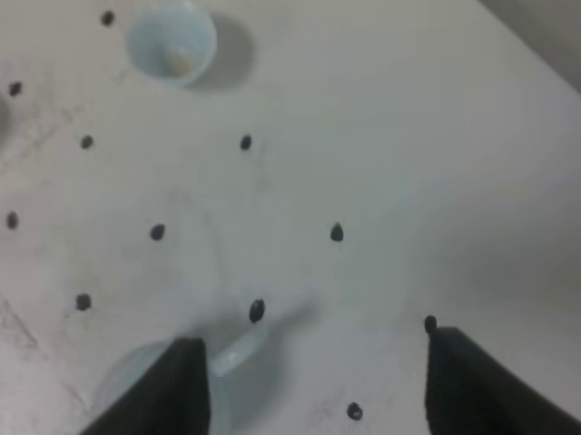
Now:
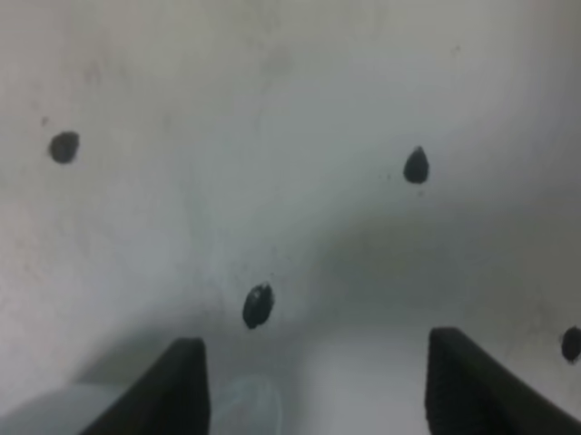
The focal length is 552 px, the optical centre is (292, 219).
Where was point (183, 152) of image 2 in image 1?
[216, 231]
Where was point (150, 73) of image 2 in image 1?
[200, 194]
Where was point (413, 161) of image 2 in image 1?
[335, 230]
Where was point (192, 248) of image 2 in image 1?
[221, 280]
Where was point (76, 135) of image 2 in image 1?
[163, 225]
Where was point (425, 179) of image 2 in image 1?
[341, 239]
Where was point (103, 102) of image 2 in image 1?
[176, 209]
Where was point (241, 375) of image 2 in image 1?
[249, 349]
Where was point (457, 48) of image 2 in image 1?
[352, 174]
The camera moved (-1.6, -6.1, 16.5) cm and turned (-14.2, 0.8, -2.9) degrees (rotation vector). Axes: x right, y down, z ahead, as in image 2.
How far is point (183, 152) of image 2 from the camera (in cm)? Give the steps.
In image 1: (216, 231)
Lens distortion: small
With the camera's turn undone = (216, 231) rotated by (14.2, -0.8, 2.9) degrees = (209, 88)
Shift in y = 88 - 152 = -64 px
Pixels from centre = 88 - 219 = -131 px
Depth = (focal length * move down - pixels from centre * move ahead) / shift = (552 * (-6.1) - (-131) * 16.5) / (-64) = (-3367.2 - (-2161.5)) / (-64) = -1205.7 / (-64) = 18.8 cm
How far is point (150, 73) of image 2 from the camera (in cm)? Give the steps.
In image 1: (200, 194)
Lens distortion: small
With the camera's turn undone = (200, 194) rotated by (14.2, -0.8, 2.9) degrees = (193, 47)
Shift in x = 193 - 150 = 43 px
Pixels from centre = 193 - 292 = -99 px
Depth = (focal length * move right - pixels from centre * move ahead) / shift = (552 * (-1.6) - (-99) * 16.5) / 43 = (-883.2 - (-1633.5)) / 43 = 750.3 / 43 = 17.4 cm
